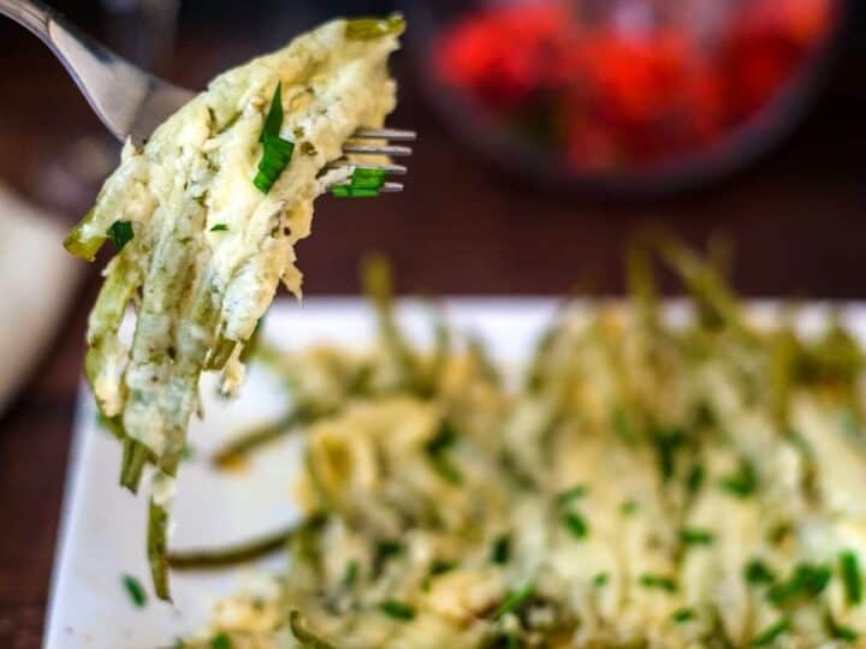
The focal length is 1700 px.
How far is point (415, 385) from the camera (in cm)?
50.0
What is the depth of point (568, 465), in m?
0.476
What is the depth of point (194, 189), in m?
0.359
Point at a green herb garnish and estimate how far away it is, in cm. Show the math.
Pixel: (273, 146)
Edge pixels: (266, 192), (280, 82)
Size in pixels = √((280 - 266)² + (192 - 82)²) = 111 px
Actual size ≈ 2.3 cm
Distance from the camera = focal length · actual size / size in pixels = 1700 · 2.3 / 111 = 35.2 cm
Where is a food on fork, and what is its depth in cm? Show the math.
Pixel: (219, 232)
Edge pixels: (156, 593), (334, 21)
Size in pixels = √((334 - 156)² + (593 - 21)²) = 599 px
Actual size ≈ 12.8 cm
Distance from the camera = focal length · actual size / size in pixels = 1700 · 12.8 / 599 = 36.3 cm
